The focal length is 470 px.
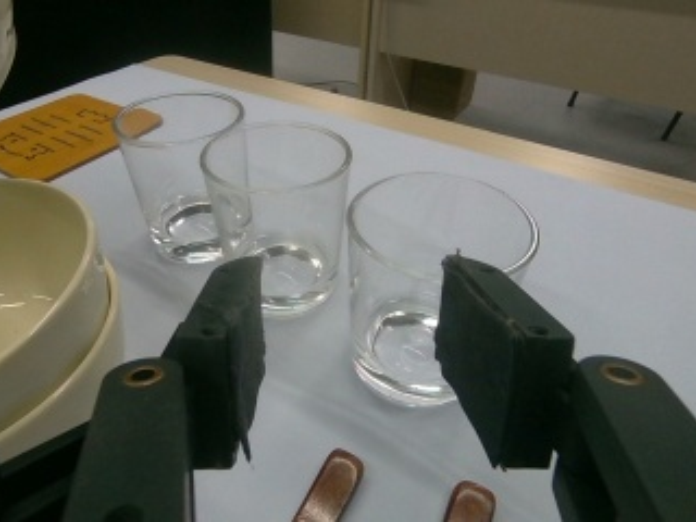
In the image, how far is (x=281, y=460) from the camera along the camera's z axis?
0.647ft

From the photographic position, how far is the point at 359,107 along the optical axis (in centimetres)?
53.6

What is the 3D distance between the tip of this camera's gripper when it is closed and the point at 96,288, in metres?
0.099

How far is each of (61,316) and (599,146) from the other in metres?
2.147

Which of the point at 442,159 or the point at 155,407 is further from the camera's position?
the point at 442,159

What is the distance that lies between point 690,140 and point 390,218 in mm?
2272

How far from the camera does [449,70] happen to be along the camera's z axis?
1997mm

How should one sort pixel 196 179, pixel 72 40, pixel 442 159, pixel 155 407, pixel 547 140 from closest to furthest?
pixel 155 407 < pixel 196 179 < pixel 442 159 < pixel 72 40 < pixel 547 140

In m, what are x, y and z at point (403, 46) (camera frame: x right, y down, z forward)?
(0.191, -0.752, 1.676)

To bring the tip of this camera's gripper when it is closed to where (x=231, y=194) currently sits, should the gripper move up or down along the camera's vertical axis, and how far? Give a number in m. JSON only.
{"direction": "up", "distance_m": 0.036}

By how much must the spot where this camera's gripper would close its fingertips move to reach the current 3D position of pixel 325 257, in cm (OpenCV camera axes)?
(-1.2, -0.8, 13.2)

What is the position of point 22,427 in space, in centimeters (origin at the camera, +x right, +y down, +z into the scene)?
(-9.8, 5.0, 13.4)

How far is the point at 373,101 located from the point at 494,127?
54.7 cm

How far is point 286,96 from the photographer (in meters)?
0.552

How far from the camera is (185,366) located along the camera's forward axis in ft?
0.236

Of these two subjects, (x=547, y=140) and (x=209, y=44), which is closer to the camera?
(x=209, y=44)

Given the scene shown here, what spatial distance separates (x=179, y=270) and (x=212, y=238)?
0.097 ft

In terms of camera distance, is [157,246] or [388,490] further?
[157,246]

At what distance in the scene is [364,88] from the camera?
1835mm

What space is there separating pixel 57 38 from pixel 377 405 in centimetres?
113.5

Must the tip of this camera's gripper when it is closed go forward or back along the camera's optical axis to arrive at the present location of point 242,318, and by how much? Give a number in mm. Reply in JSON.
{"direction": "back", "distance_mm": 32}

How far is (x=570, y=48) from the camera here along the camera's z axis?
143.0 centimetres

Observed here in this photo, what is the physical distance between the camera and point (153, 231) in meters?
0.281

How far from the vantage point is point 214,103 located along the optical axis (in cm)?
28.5

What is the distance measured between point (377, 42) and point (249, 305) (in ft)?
5.942

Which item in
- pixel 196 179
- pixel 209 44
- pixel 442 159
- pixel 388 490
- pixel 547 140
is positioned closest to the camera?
pixel 388 490

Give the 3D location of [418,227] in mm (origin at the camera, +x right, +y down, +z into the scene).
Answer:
(33, -16, 226)
